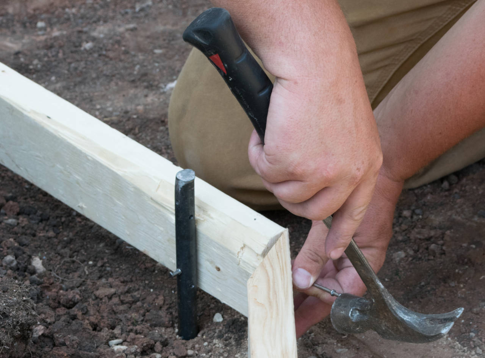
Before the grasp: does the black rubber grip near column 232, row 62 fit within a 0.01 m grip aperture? no
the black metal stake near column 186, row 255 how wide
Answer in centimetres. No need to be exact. 2
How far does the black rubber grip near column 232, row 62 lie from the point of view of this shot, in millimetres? 674
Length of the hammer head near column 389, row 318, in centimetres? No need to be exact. 12
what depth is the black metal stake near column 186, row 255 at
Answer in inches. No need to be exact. 32
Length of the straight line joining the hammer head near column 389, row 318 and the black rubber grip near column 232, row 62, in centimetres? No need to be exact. 31
